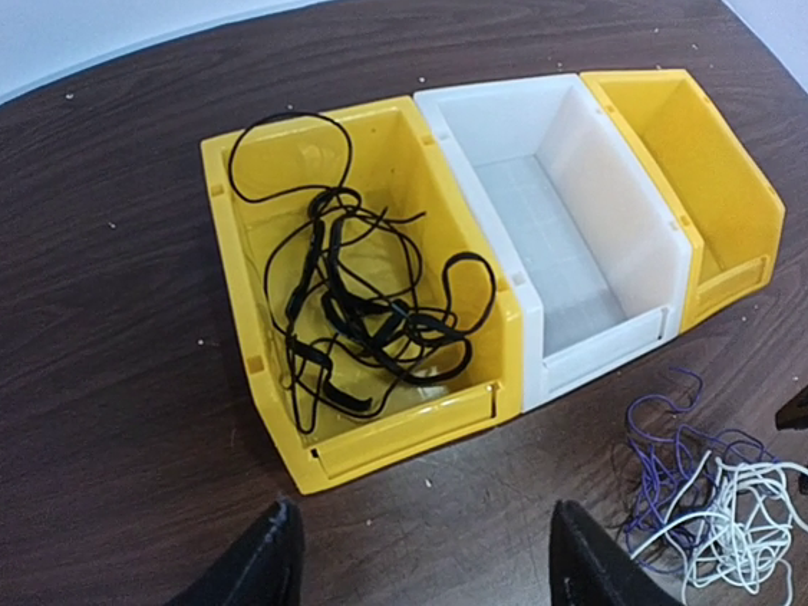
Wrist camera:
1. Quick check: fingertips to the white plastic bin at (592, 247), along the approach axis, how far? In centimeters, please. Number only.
24.4
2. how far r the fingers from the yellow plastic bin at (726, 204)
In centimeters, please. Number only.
35.2
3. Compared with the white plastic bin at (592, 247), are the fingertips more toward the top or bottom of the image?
bottom
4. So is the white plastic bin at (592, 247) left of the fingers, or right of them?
right
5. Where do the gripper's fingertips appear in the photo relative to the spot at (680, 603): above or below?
above
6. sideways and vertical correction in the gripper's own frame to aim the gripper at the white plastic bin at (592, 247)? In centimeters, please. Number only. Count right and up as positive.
[11.6, -2.9]
